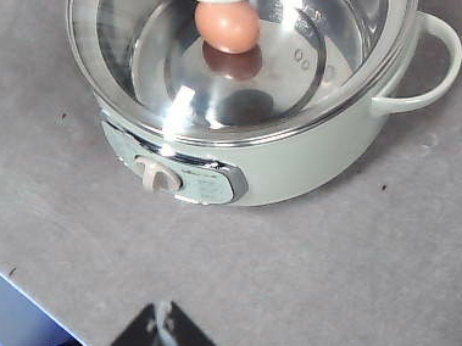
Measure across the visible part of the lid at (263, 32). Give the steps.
Real span ≈ 23.0 cm
Edge pixels: (70, 32), (408, 32)
Span in pixels = 408 - 70 = 338 px
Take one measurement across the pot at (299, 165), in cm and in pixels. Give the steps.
Real span ≈ 25.2 cm
Edge pixels: (77, 63), (461, 63)
Span in pixels = 461 - 77 = 384 px
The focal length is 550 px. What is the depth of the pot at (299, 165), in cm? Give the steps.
Distance = focal length × real span / span in pixels = 550 × 25.2 / 384 = 36.1 cm
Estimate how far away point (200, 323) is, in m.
0.450
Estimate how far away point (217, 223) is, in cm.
47.5
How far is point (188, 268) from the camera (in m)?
0.467
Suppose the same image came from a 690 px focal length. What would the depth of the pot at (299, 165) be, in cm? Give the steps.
Distance = focal length × real span / span in pixels = 690 × 25.2 / 384 = 45.3 cm
